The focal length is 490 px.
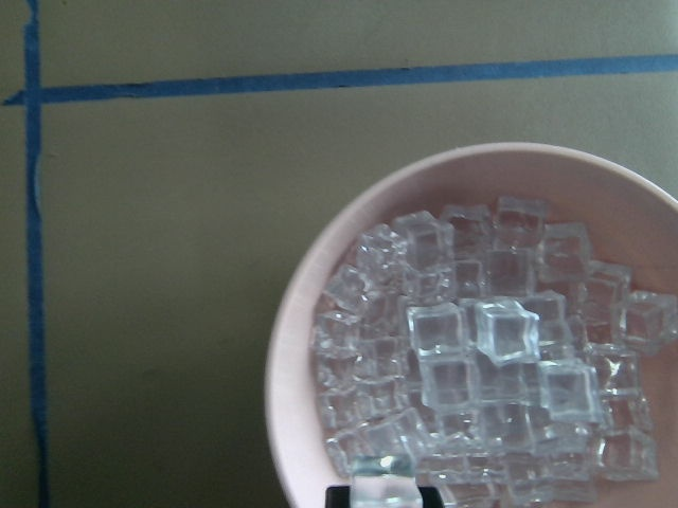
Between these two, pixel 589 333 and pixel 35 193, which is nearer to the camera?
pixel 589 333

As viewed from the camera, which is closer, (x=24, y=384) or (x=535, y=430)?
(x=535, y=430)

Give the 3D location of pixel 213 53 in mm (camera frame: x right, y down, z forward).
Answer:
(-79, -124, 304)

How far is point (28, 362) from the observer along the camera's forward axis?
299 mm

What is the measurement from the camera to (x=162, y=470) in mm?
295

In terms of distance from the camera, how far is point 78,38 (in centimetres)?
30.6

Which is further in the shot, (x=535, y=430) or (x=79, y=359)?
(x=79, y=359)

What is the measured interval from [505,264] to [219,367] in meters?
0.176

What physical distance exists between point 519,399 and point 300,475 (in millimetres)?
109

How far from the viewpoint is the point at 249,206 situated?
0.986ft

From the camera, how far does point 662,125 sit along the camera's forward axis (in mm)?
297

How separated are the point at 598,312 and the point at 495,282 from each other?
5.4cm

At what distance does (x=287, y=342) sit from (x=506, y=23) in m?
0.237

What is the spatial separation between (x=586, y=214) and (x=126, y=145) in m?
0.264

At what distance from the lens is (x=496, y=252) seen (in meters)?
0.243

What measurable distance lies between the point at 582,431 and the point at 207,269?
0.222 meters

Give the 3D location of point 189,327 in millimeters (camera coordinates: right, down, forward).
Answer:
(-92, 46, 298)

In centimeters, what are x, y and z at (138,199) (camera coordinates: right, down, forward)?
(-12.4, -3.3, 30.2)

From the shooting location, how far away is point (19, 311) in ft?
0.986

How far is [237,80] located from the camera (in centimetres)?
30.3

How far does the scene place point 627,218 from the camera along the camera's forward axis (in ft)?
0.721
